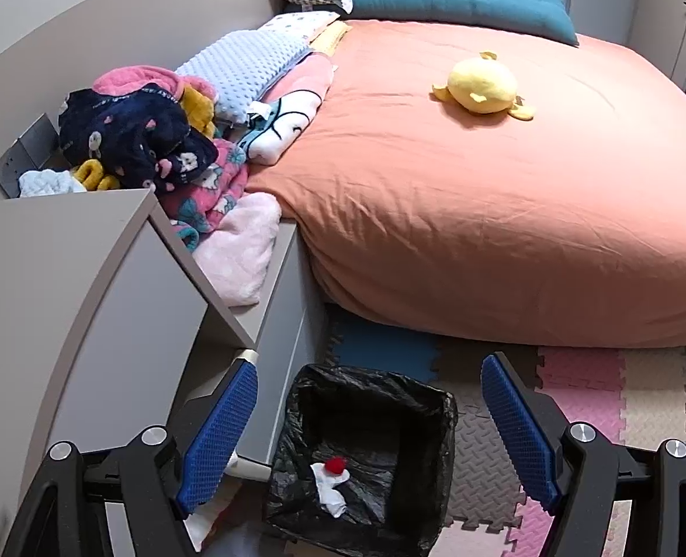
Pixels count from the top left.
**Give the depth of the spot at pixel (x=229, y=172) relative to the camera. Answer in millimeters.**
640

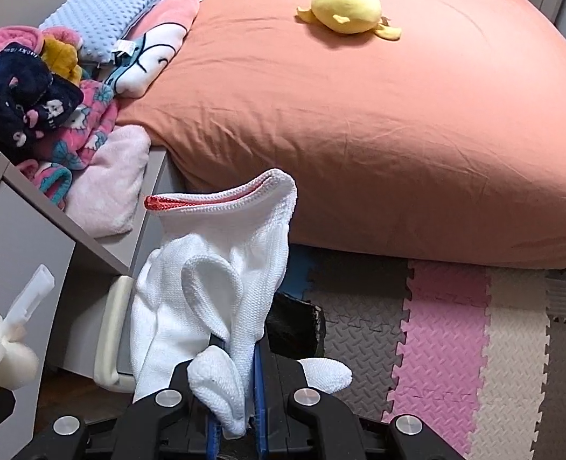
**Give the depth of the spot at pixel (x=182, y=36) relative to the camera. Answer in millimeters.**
708

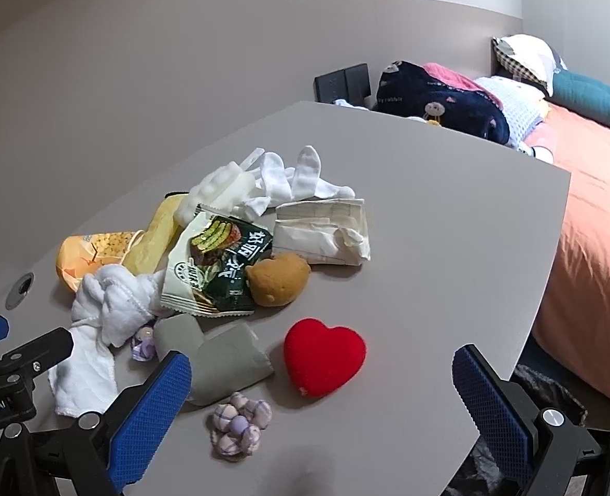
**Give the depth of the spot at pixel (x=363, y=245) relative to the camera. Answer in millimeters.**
228

